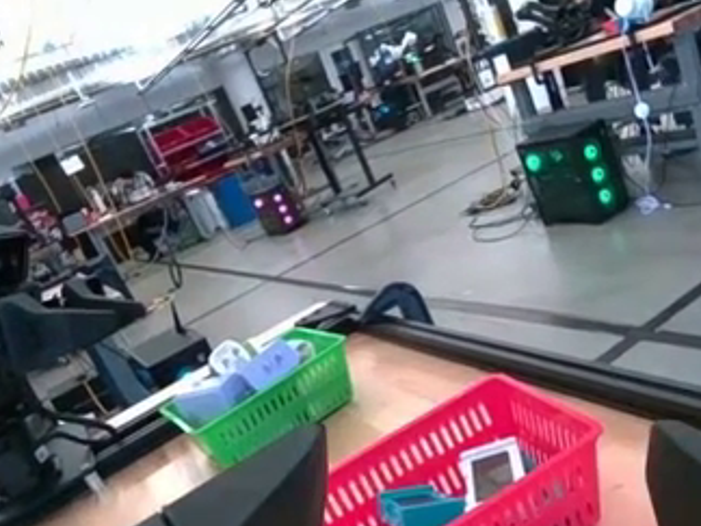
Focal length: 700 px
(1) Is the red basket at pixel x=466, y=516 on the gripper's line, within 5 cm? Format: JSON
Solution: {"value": false}
